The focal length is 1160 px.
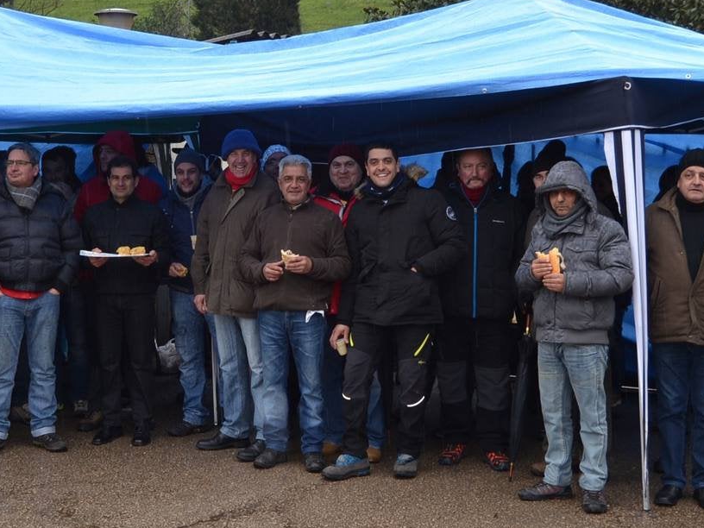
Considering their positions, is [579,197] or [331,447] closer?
[579,197]

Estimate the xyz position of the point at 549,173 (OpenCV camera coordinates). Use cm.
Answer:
(99, -45, 595)

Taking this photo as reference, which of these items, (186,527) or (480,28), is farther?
(480,28)

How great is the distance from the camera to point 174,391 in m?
8.89

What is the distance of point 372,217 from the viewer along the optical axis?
21.1ft

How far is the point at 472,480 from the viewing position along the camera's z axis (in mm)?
6371

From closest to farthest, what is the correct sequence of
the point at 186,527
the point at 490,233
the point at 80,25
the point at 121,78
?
the point at 186,527, the point at 490,233, the point at 121,78, the point at 80,25

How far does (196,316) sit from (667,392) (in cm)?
295

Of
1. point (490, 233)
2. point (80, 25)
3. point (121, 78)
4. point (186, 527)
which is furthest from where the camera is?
point (80, 25)

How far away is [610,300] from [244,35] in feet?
30.8

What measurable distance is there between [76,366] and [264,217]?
6.57 ft

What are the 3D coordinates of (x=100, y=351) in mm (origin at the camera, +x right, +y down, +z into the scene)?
(-1595, 555, 7243)

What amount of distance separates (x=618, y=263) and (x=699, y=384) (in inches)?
31.5

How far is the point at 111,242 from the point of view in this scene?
7079 millimetres

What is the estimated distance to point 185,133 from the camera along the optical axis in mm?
8638

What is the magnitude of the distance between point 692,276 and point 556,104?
1.09 m

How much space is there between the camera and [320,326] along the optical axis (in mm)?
6586

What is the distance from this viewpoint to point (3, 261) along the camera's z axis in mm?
6759

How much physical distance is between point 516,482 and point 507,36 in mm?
2610

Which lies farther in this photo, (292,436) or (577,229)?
(292,436)

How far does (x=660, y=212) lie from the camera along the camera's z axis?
5.93 metres

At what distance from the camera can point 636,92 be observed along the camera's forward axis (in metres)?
5.71

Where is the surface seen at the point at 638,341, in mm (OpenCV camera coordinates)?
(1392, 378, 5742)
